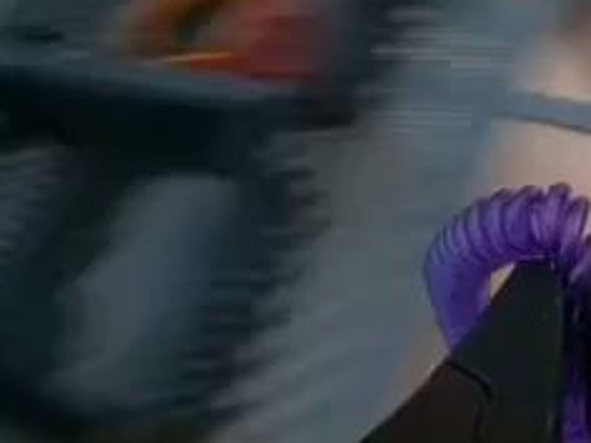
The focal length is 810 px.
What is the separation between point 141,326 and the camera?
0.316 meters

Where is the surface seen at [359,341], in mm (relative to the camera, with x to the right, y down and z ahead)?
(20, 36, 252)

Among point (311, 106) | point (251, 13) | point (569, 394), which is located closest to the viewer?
point (569, 394)

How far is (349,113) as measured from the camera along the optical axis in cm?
27.5

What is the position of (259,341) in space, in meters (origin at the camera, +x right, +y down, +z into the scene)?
(-0.010, 0.038, 0.270)

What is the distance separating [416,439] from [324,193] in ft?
0.713

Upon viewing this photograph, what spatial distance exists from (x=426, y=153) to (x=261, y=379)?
0.087 metres

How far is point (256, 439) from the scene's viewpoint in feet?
0.843

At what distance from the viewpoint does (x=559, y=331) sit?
0.080 meters

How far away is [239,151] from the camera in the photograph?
0.237 metres

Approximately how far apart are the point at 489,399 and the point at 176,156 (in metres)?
0.227

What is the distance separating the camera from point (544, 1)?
261mm

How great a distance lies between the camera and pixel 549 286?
0.092 meters

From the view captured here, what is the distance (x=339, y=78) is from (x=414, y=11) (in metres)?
0.049

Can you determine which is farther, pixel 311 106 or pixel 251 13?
pixel 251 13

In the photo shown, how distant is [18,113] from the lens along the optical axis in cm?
33.7

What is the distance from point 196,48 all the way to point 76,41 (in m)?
0.046

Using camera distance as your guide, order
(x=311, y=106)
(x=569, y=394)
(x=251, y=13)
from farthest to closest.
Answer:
(x=251, y=13) > (x=311, y=106) > (x=569, y=394)

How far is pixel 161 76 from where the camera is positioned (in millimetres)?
260

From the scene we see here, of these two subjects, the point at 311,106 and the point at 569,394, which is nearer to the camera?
the point at 569,394

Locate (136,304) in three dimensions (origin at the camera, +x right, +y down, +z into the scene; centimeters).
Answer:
(-5.5, 3.0, 32.3)

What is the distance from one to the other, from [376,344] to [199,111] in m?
0.087
